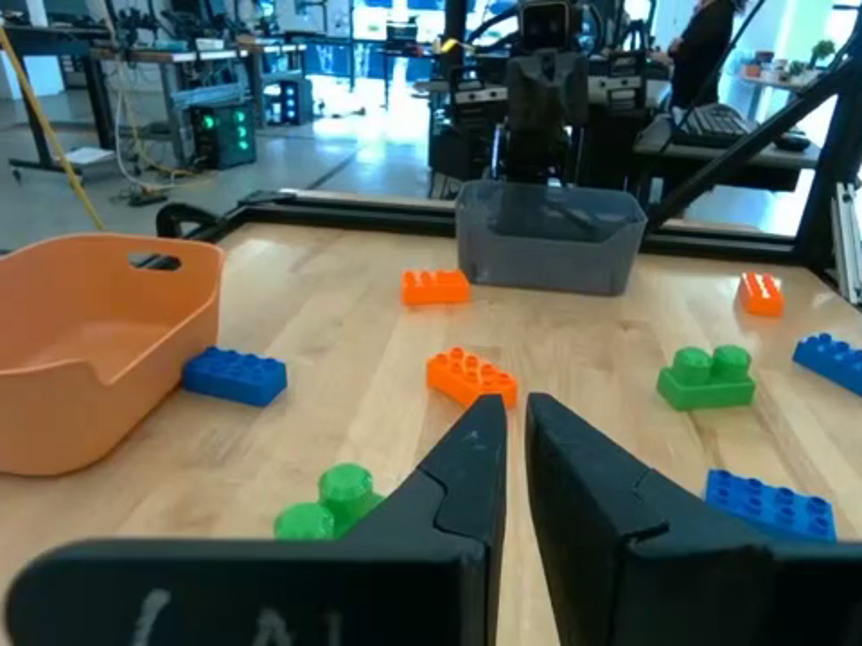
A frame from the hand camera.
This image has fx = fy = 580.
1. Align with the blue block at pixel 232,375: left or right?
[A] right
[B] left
B
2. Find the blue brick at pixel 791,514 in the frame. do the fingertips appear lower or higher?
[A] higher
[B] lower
A
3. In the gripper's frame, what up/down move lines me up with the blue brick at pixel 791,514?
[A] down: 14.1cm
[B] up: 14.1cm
A
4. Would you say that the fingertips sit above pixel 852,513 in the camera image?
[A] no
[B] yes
B
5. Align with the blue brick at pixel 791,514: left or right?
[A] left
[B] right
B
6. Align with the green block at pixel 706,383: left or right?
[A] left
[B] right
B
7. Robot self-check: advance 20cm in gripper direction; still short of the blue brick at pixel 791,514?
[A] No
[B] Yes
A
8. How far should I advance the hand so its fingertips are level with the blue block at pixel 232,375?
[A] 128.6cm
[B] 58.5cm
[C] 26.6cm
C
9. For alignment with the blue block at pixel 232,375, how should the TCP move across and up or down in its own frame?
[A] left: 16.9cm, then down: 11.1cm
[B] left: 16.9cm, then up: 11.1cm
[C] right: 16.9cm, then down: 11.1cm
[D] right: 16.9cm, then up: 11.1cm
A
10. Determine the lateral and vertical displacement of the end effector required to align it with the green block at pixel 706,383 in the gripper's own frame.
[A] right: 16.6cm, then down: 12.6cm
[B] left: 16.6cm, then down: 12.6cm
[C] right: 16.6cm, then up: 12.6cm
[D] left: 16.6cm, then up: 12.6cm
A
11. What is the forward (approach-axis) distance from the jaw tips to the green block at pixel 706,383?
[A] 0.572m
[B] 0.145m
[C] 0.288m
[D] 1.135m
C
